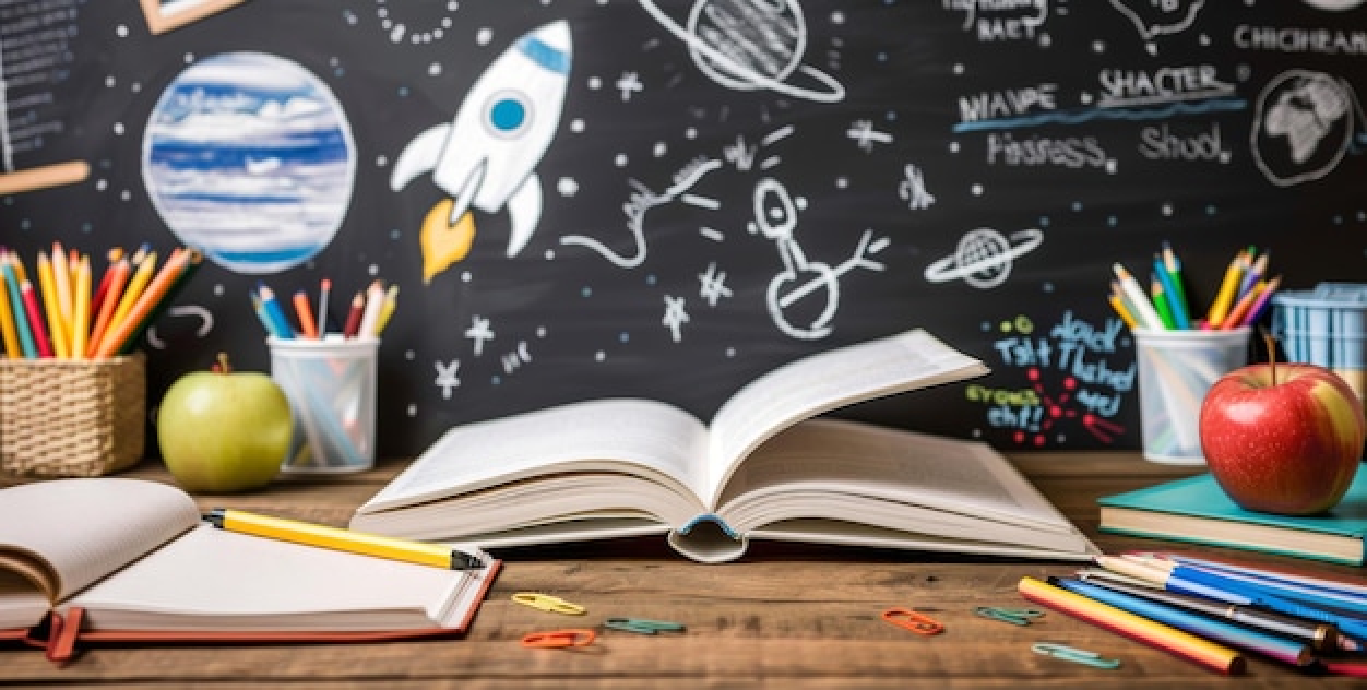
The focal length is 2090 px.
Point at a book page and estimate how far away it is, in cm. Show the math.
Location: (276, 588)
Endpoints: (75, 597), (481, 588)
Span in pixels = √((481 - 75)² + (597 - 588)²) = 406 px
Actual span ≈ 16.8 cm
Depth = focal length × actual span / span in pixels = 2090 × 16.8 / 406 = 86.5 cm
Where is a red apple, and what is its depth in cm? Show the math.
Location: (1282, 437)
Endpoints: (1202, 415), (1361, 457)
Span in pixels = √((1361 - 1202)² + (457 - 415)²) = 164 px
Actual span ≈ 7.7 cm
Depth = focal length × actual span / span in pixels = 2090 × 7.7 / 164 = 98.1 cm
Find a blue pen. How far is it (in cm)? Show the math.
Location: (1195, 623)
Endpoints: (1051, 579), (1311, 658)
Span in pixels = √((1311 - 1051)² + (658 - 579)²) = 272 px
Actual span ≈ 10.6 cm
Depth = focal length × actual span / span in pixels = 2090 × 10.6 / 272 = 81.4 cm
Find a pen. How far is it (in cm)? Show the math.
Location: (343, 540)
Endpoints: (204, 516), (483, 564)
Span in pixels = √((483 - 204)² + (564 - 516)²) = 283 px
Actual span ≈ 12.6 cm
Depth = focal length × actual span / span in pixels = 2090 × 12.6 / 283 = 93.1 cm
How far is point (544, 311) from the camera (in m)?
1.25
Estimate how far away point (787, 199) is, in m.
1.25
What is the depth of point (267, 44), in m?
1.24
